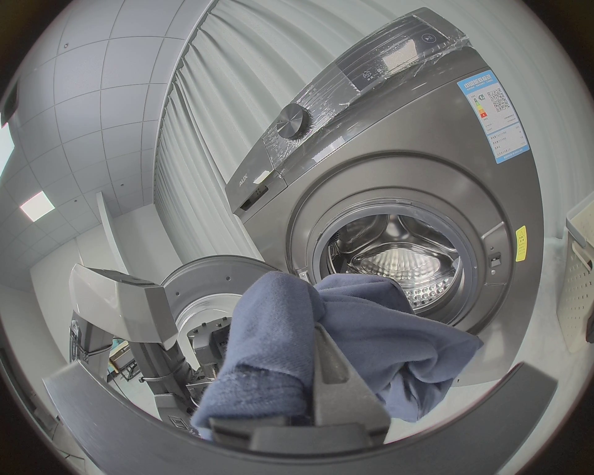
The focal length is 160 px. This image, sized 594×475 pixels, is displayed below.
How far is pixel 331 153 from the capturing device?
0.732 ft

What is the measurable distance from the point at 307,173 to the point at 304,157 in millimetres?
26

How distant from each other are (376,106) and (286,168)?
17.7 centimetres

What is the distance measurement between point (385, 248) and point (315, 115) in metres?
0.49

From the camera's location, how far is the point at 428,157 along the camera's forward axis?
0.16 meters

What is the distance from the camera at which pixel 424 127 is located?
0.14m

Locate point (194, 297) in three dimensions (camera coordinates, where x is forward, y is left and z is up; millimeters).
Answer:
(309, 231, -134)

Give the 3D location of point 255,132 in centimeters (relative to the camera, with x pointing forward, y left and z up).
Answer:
(86.5, 25.7, 64.6)

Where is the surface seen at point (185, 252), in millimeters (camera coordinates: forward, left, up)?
(2712, 2154, -292)

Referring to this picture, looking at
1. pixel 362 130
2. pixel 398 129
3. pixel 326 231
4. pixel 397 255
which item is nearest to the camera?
pixel 398 129

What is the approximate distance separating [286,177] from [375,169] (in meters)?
0.16

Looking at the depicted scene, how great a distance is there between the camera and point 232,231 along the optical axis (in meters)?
1.39

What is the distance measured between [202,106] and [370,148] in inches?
62.46

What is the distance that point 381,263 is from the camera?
55.4 cm

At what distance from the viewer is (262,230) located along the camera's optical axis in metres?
0.40

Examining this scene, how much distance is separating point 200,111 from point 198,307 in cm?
158.5

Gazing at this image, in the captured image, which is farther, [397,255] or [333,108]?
[397,255]

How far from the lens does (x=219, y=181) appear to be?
1.22 metres

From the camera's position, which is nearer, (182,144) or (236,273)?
(236,273)

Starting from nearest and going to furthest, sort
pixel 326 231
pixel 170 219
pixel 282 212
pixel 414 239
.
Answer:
pixel 326 231 → pixel 282 212 → pixel 414 239 → pixel 170 219

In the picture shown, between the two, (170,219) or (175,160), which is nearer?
(175,160)

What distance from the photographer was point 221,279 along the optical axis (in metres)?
0.33

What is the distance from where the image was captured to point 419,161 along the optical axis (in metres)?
0.17
